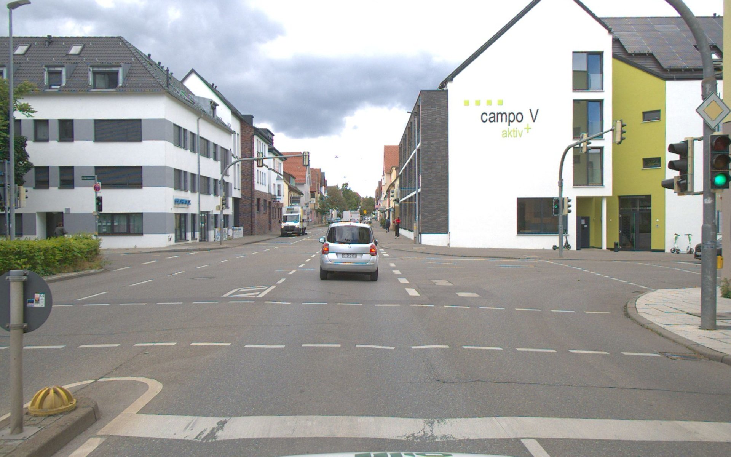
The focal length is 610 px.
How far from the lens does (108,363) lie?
706cm

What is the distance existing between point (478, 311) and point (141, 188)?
31631 millimetres

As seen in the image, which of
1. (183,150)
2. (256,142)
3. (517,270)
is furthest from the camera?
(256,142)

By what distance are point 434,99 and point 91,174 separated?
21.9m

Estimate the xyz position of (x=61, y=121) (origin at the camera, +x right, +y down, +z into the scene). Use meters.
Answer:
(-19.10, -6.08, 37.91)

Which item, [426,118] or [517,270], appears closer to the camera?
[517,270]

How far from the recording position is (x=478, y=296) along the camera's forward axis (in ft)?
45.8

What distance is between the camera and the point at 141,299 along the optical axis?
13.3 meters

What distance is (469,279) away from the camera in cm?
1839

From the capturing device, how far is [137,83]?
38.2m

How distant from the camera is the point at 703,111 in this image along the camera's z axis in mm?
9726

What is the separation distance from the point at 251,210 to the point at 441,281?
45530 millimetres

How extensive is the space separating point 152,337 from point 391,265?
15498mm

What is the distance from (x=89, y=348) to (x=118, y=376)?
5.74 feet

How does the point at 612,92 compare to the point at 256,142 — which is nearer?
the point at 612,92

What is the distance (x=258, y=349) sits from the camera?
304 inches

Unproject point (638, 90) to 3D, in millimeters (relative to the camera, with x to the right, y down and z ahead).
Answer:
(17561, -8398, 40437)

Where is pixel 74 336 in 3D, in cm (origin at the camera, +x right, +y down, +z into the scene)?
(-425, 152, 881)

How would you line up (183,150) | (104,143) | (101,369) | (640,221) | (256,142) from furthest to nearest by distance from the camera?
(256,142), (640,221), (183,150), (104,143), (101,369)

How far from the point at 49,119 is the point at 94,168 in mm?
3815

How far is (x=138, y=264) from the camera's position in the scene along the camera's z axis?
26.7 metres

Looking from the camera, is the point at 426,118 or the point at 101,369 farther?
the point at 426,118

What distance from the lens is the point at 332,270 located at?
16631mm
